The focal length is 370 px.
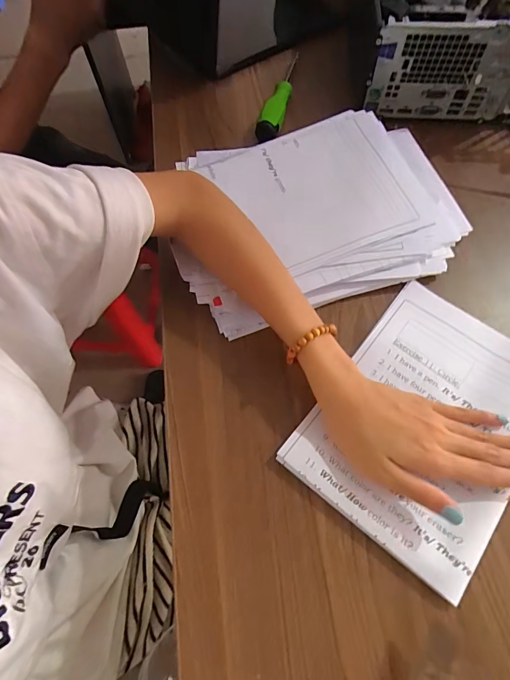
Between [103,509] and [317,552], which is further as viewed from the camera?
[103,509]

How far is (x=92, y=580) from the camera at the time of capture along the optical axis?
15.05 inches

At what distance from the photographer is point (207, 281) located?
341 millimetres

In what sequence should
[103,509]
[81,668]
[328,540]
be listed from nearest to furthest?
[328,540]
[81,668]
[103,509]

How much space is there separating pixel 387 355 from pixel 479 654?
20.4 centimetres

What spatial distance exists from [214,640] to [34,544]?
0.445 feet

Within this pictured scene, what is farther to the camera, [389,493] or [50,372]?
[50,372]

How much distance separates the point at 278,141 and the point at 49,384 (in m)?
0.33

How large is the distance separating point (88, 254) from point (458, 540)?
32.8cm

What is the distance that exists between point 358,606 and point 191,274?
0.28 metres

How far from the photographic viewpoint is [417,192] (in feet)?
1.21

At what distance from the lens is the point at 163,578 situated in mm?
433

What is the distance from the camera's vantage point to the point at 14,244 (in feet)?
0.74

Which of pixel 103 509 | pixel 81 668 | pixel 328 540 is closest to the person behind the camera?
pixel 328 540

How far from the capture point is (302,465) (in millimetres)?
278

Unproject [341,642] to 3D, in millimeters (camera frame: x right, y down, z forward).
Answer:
(55, 192, 236)

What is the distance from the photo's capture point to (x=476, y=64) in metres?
0.40

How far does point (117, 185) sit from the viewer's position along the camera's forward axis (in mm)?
274

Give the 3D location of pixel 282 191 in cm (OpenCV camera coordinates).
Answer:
(2.9, -15.3, 38.3)

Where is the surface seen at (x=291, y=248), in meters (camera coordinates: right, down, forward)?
(0.035, -0.088, 0.360)

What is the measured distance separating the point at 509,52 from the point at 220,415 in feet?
1.55

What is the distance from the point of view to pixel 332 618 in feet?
0.79

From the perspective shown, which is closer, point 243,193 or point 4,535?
point 4,535
